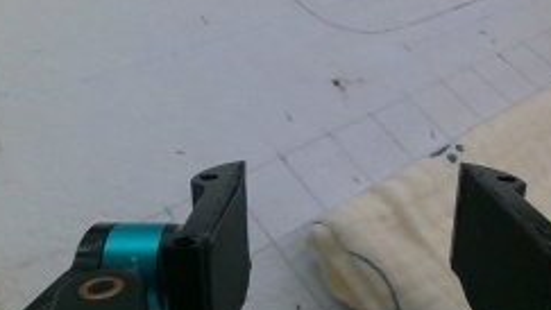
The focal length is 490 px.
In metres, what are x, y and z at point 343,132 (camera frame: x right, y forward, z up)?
(0.023, 0.168, 0.008)

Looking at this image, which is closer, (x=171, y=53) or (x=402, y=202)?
(x=402, y=202)

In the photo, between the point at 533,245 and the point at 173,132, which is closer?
the point at 533,245

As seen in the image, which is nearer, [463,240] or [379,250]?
[463,240]

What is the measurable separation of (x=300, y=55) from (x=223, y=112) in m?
0.04

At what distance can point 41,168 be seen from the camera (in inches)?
5.57

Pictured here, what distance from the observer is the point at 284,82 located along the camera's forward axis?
17.9 centimetres

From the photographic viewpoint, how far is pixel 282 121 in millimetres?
167

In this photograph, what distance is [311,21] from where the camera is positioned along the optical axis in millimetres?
205

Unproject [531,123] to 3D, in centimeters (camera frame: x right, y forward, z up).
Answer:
(8.9, 16.5, 1.1)

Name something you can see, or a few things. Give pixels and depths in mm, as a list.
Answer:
- cloth (391, 281): 117 mm

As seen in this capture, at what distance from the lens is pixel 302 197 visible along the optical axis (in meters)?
0.15

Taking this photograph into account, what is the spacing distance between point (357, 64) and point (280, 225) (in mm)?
81

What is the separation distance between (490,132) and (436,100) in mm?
33

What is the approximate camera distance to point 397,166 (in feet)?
0.53

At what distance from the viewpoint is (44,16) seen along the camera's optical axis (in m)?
0.18

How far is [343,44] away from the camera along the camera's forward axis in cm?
19.9

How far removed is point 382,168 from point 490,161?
34 millimetres
